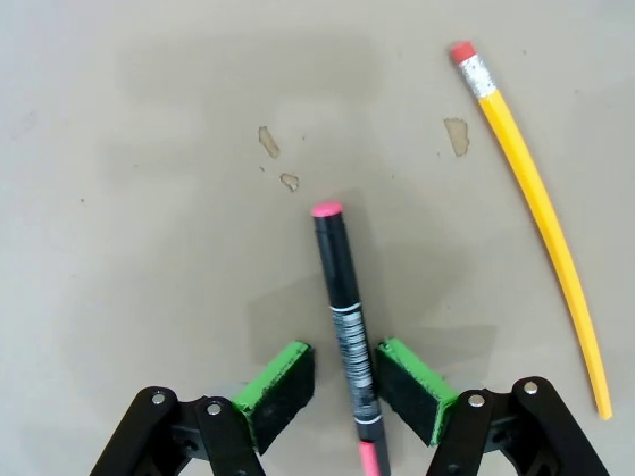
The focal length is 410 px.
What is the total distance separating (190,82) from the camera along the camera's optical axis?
0.388 feet

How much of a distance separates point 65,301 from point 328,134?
125 mm

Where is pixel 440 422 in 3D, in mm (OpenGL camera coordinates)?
(34, -52, -105)

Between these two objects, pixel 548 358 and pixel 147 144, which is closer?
pixel 147 144

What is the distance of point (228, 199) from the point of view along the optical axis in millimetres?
131

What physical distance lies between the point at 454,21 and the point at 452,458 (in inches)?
4.72

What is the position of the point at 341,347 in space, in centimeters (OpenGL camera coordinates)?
(0.8, -3.8, -13.9)

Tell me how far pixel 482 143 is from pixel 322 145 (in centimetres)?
5.1

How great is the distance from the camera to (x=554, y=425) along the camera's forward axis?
8.4 centimetres

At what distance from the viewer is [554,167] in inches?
4.80

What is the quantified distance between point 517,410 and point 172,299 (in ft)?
0.395

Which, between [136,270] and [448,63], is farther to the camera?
[136,270]

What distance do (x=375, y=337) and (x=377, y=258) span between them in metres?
0.032

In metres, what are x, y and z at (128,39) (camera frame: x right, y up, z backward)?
(-0.062, 0.064, -0.113)

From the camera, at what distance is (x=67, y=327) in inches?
5.98

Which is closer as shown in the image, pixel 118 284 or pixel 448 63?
pixel 448 63

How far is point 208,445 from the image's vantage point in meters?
0.087

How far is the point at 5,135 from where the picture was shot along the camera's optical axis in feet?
0.408

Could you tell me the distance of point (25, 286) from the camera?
0.481ft

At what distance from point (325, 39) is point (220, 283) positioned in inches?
3.45

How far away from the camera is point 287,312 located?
14.4 cm
